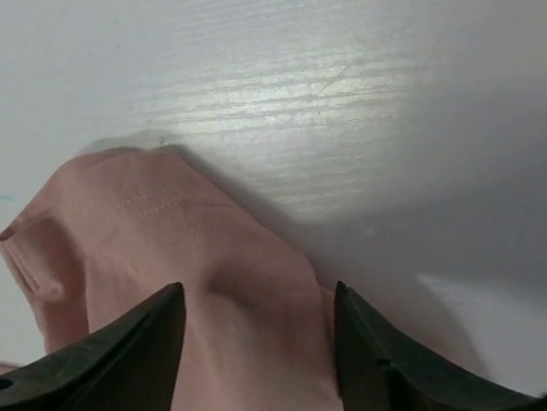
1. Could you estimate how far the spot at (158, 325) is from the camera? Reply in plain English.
The estimated depth of the spot at (158, 325) from the camera is 0.112 m.
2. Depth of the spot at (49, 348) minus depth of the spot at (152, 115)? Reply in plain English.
The spot at (49, 348) is more remote from the camera than the spot at (152, 115) by 0.035 m.
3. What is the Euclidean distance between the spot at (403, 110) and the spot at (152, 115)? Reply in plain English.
A string stretched from the spot at (403, 110) to the spot at (152, 115) would measure 0.091 m.
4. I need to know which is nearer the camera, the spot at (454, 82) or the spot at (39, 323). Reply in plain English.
Of the two, the spot at (454, 82) and the spot at (39, 323), the one nearest the camera is the spot at (454, 82).
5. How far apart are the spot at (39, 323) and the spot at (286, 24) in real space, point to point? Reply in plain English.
The real-world distance between the spot at (39, 323) and the spot at (286, 24) is approximately 0.163 m.
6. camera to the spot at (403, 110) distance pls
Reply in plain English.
Seen from the camera, the spot at (403, 110) lies at a depth of 0.146 m.
